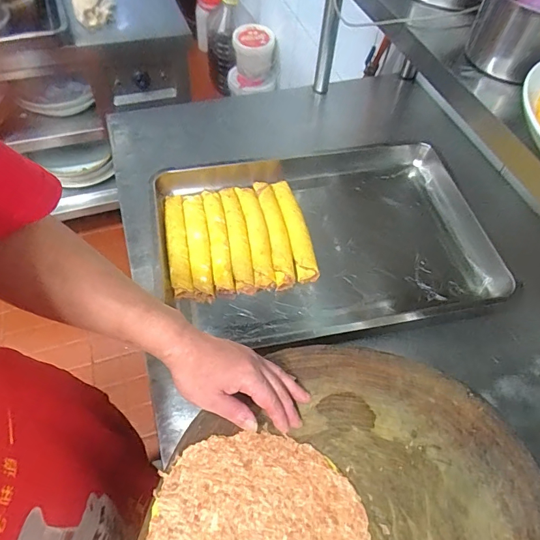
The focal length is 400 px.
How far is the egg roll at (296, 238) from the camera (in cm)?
74.0
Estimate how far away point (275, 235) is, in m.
0.72
